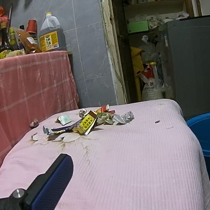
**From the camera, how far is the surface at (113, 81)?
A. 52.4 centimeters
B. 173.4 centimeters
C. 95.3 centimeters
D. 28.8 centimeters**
C. 95.3 centimeters

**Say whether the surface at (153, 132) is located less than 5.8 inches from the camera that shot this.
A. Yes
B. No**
B. No

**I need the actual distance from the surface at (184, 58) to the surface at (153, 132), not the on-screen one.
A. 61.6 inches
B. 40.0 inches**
B. 40.0 inches

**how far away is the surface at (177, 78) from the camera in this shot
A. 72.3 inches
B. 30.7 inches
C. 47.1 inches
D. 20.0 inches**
C. 47.1 inches

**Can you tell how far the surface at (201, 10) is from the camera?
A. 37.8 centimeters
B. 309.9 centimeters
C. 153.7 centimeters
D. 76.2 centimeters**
C. 153.7 centimeters

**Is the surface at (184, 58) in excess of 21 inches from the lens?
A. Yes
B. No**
A. Yes

